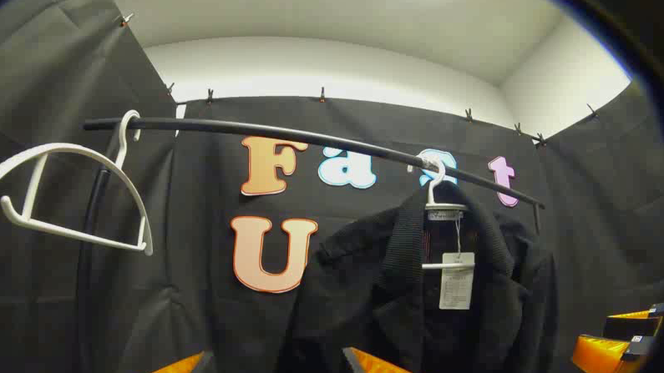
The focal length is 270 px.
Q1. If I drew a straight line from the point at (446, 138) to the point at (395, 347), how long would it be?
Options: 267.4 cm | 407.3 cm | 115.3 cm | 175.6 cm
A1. 115.3 cm

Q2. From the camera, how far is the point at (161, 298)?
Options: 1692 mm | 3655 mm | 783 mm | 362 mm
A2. 783 mm

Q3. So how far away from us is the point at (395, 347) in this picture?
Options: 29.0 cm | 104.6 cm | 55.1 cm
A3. 29.0 cm

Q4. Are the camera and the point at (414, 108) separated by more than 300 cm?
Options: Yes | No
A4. No

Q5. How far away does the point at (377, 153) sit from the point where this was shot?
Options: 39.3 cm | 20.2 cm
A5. 39.3 cm

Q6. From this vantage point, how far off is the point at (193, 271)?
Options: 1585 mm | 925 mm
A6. 925 mm

